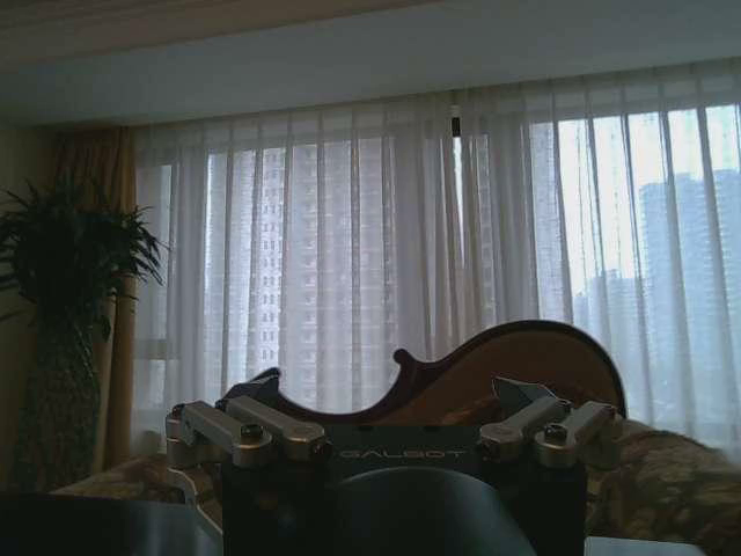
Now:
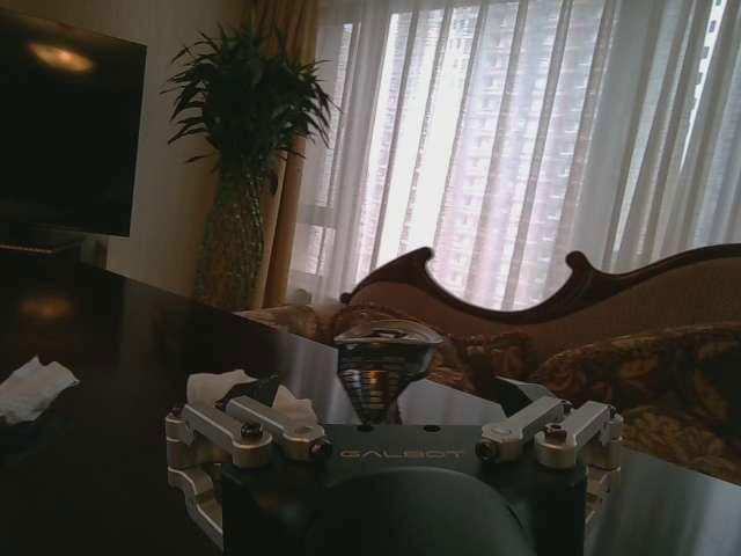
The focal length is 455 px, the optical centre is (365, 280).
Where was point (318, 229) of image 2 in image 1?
[160, 363]
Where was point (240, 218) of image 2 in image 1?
[69, 372]
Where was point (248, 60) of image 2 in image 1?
[67, 216]
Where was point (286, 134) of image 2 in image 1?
[114, 280]
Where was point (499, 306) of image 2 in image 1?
[350, 405]
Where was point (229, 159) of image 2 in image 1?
[51, 311]
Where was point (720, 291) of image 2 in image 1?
[505, 362]
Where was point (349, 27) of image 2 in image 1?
[167, 168]
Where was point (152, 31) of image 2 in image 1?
out of view
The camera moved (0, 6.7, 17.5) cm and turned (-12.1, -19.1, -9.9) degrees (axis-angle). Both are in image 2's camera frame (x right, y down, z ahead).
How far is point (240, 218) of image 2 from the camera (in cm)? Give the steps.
In image 1: (69, 372)
Lens distortion: small
Without the rotation = (69, 372) rotated by (12.1, 19.1, 9.9) degrees = (252, 236)
Parallax in y = 236 - 218 = 18 px
Pixels from centre = 236 - 280 = -44 px
Depth = (focal length * move down - pixels from centre * move ahead) / parallax = (455 * 6.7 - (-44) * 17.5) / 18 = (3048.5 - (-770)) / 18 = 3818.5 / 18 = 212.1 cm
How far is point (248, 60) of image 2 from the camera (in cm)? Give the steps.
In image 1: (67, 216)
Lens distortion: small
Without the rotation = (67, 216) rotated by (12.1, 19.1, 9.9) degrees = (261, 95)
Parallax in y = 95 - 60 = 35 px
Pixels from centre = 95 - 280 = -185 px
Depth = (focal length * move down - pixels from centre * move ahead) / parallax = (455 * 6.7 - (-185) * 17.5) / 35 = (3048.5 - (-3237.5)) / 35 = 6286 / 35 = 179.6 cm
